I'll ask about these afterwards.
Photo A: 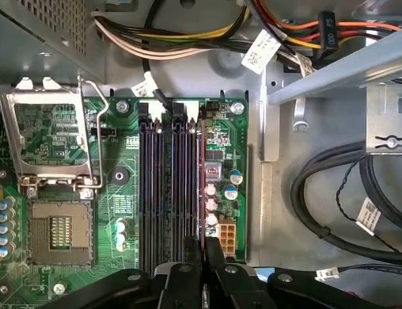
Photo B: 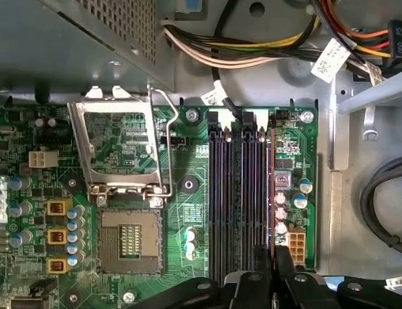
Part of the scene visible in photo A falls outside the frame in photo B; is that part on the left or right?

right

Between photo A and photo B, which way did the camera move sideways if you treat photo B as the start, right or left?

right

